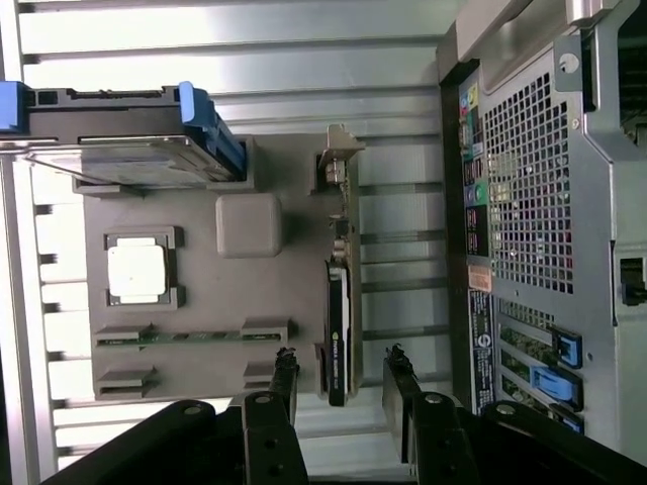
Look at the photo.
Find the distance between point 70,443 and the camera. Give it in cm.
Approx. 32.7 centimetres.
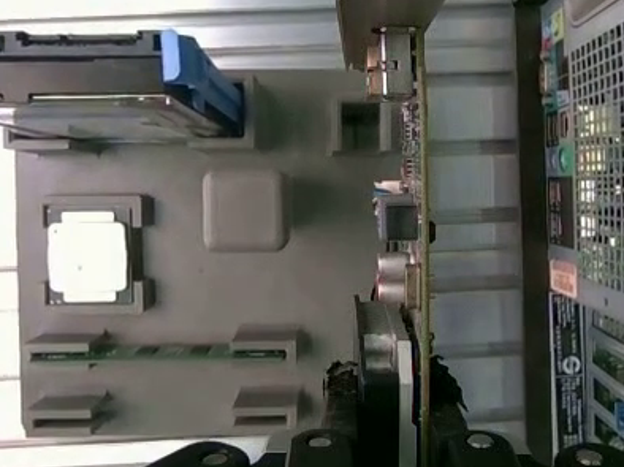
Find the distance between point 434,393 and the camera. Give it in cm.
Approx. 14.0 centimetres.
